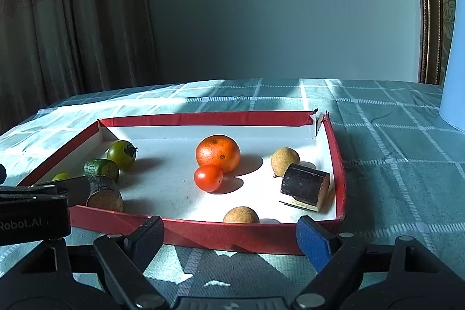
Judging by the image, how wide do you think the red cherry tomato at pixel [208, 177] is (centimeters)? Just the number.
2.7
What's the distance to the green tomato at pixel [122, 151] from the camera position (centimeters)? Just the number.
29.1
